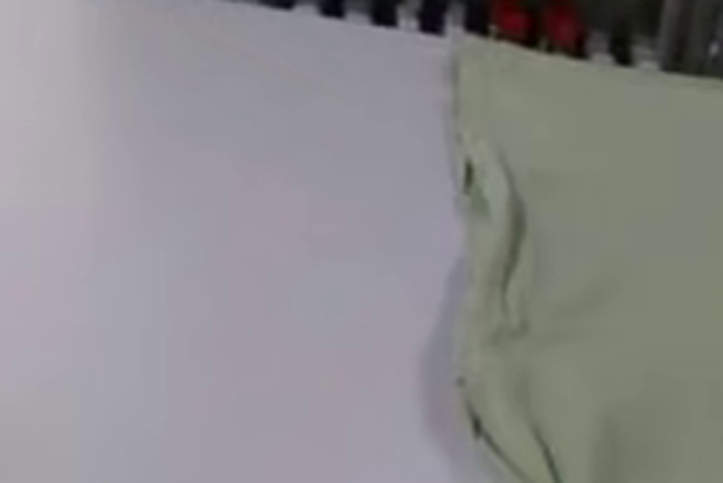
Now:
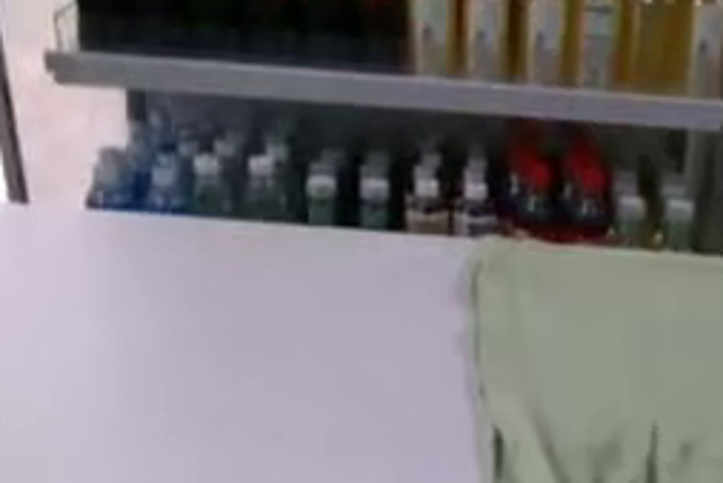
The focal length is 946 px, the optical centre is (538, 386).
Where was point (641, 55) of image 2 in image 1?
out of view
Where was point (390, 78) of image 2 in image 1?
out of view
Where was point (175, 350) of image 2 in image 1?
[209, 90]
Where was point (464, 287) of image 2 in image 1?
[445, 73]
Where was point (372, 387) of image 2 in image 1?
[369, 131]
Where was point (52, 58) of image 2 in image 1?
out of view
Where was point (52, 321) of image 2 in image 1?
[105, 60]
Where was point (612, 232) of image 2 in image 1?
hidden
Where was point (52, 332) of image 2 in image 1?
[106, 68]
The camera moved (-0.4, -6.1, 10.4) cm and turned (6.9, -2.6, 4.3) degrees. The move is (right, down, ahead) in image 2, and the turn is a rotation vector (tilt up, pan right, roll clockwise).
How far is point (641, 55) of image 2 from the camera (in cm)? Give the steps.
Match in image 1: out of view, so can't triangulate
Estimated depth: about 125.1 cm
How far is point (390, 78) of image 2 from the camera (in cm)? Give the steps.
Match in image 1: out of view, so can't triangulate
Estimated depth: about 120.1 cm
